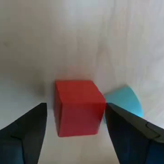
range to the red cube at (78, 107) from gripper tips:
1.8 centimetres
